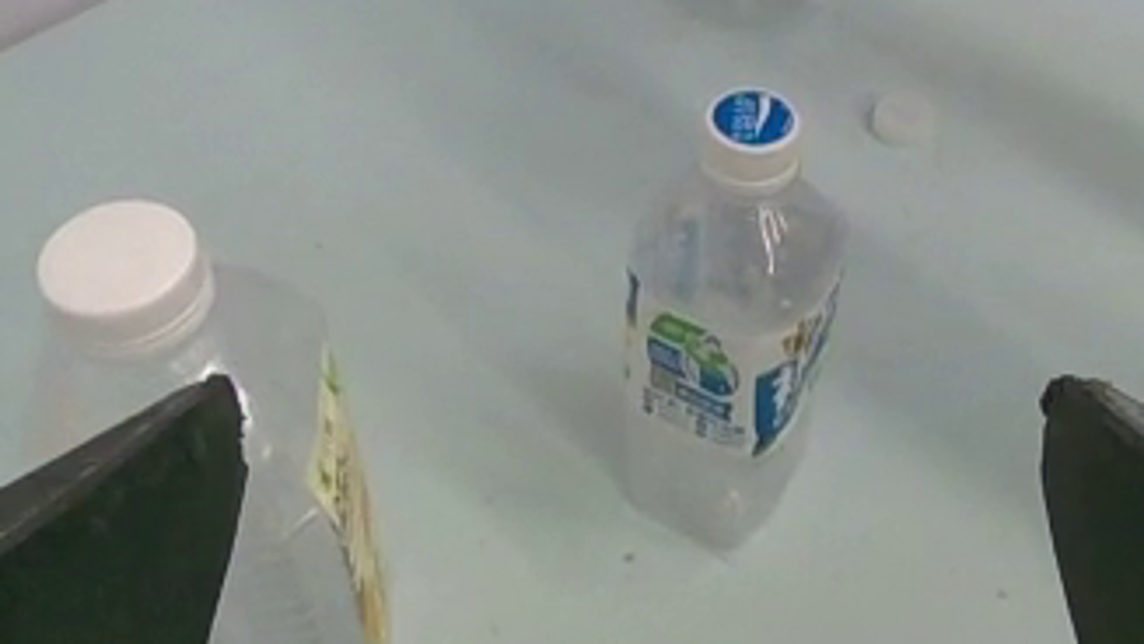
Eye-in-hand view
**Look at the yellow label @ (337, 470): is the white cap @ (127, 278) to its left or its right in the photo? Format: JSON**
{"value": "left"}

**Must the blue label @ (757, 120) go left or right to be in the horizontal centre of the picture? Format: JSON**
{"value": "left"}

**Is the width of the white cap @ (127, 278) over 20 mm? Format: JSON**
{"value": true}

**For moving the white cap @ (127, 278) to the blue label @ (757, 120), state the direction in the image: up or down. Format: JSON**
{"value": "up"}

